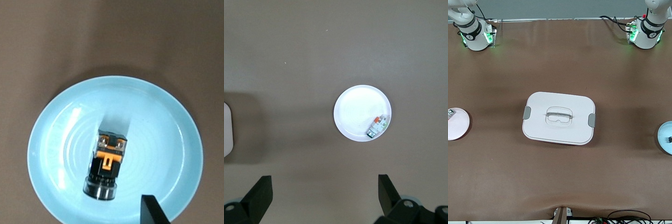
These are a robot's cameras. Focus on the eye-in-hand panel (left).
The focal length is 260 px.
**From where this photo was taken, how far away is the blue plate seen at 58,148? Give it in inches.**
Around 11.3 inches.

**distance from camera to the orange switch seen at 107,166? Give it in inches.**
Around 10.1 inches.

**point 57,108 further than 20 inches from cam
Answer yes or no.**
No.

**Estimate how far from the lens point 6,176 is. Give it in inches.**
Around 11.8 inches.

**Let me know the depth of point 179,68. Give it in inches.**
Around 11.0 inches.

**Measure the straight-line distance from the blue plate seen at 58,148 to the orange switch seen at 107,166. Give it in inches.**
Around 2.5 inches.

